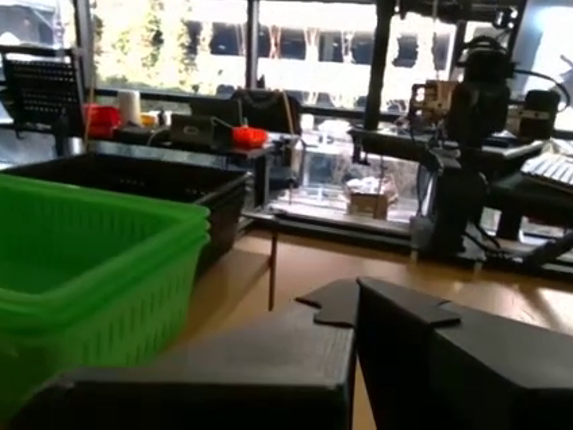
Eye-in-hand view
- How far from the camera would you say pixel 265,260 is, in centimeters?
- The distance from the camera to pixel 265,260 is 35.7 cm.
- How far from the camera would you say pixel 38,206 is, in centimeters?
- The distance from the camera to pixel 38,206 is 27.7 cm.
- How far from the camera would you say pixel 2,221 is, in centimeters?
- The distance from the camera to pixel 2,221 is 28.3 cm.
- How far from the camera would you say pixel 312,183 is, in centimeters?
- The distance from the camera to pixel 312,183 is 349.3 cm.
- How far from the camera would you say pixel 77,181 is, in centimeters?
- The distance from the camera to pixel 77,181 is 38.1 cm.
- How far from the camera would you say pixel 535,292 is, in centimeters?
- The distance from the camera to pixel 535,292 is 67.2 cm.
